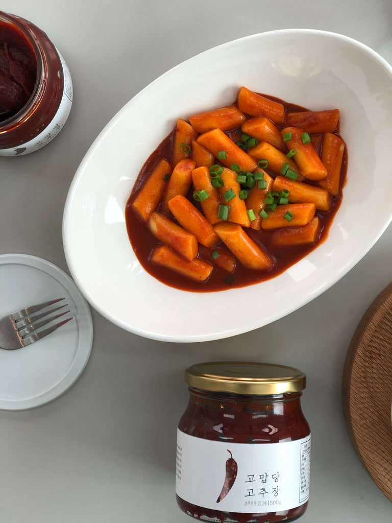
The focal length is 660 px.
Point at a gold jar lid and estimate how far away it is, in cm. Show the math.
Position in the image: (245, 378)
Endpoints: (185, 375), (305, 380)
Size in pixels = sqrt((305 - 185)^2 + (380 - 375)^2) = 120 px
Physical size ≈ 7.9 cm
Depth = focal length * physical size / size in pixels = 660 * 7.9 / 120 = 43.5 cm
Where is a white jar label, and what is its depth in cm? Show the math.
Position in the image: (242, 474)
Endpoints: (176, 471), (308, 477)
Size in pixels = sqrt((308 - 176)^2 + (477 - 471)^2) = 132 px
Physical size ≈ 8.5 cm
Depth = focal length * physical size / size in pixels = 660 * 8.5 / 132 = 42.5 cm
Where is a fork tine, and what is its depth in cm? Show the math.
Position in the image: (33, 309)
Endpoints: (11, 317), (64, 298)
Size in pixels = sqrt((64 - 11)^2 + (317 - 298)^2) = 56 px
Physical size ≈ 4.1 cm
Depth = focal length * physical size / size in pixels = 660 * 4.1 / 56 = 48.3 cm
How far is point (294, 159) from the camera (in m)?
0.458
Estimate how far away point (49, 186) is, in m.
0.491
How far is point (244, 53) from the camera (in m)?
0.441
